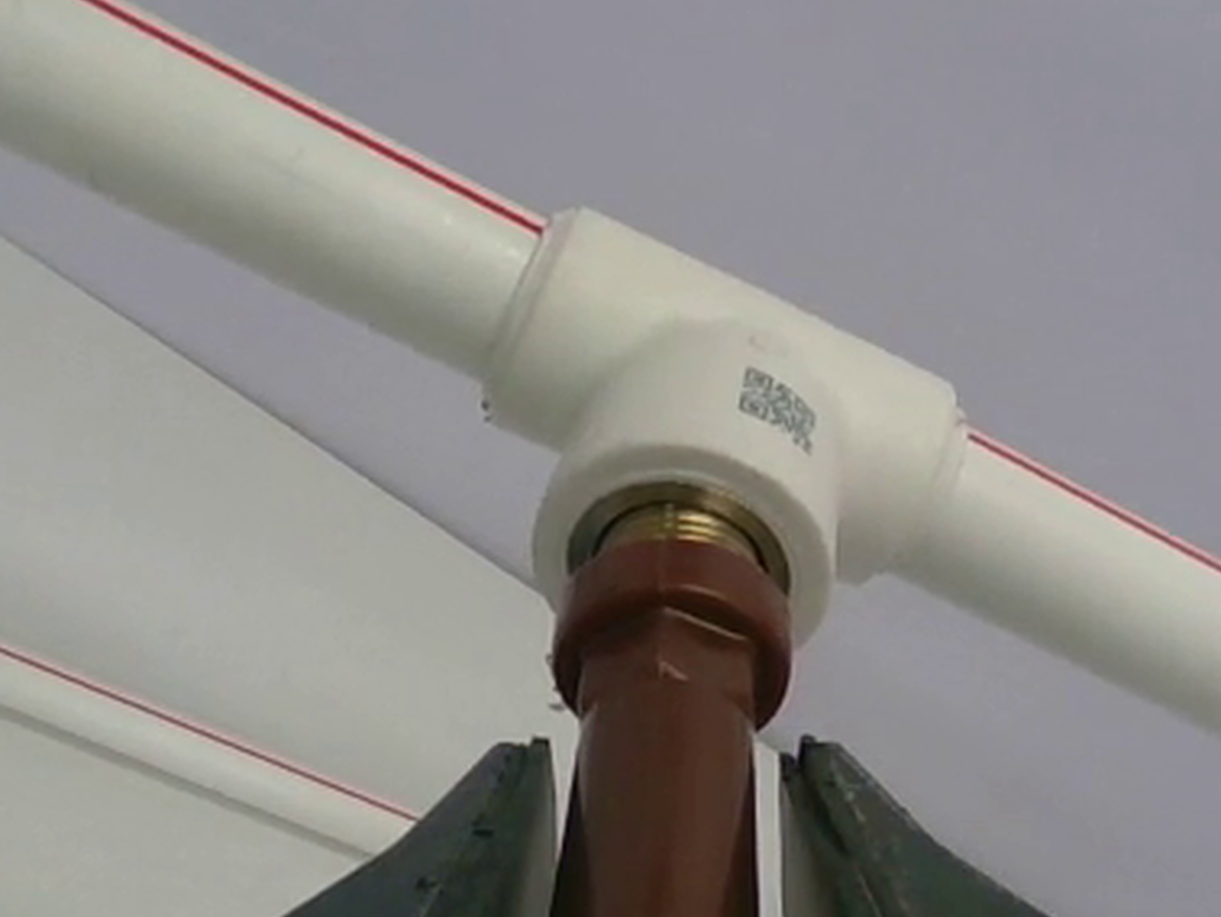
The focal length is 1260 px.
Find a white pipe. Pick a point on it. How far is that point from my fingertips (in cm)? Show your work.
Where the fingertips would meet: pixel (670, 779), depth: about 14.9 cm
White pipe: pixel (1025, 547), depth: about 18.9 cm
Ahead = object depth - fingertip depth = 18.9 - 14.9 = 4.0 cm
Right of the fingertips: about 5.3 cm
Down from the fingertips: about -3.0 cm
Distance = sqrt(ahead^2 + right^2 + down^2) = sqrt(4.0^2 + 5.3^2 + (-3.0)^2) = 7.3 cm
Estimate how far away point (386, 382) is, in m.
0.703
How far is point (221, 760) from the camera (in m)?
0.560
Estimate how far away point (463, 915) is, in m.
0.093
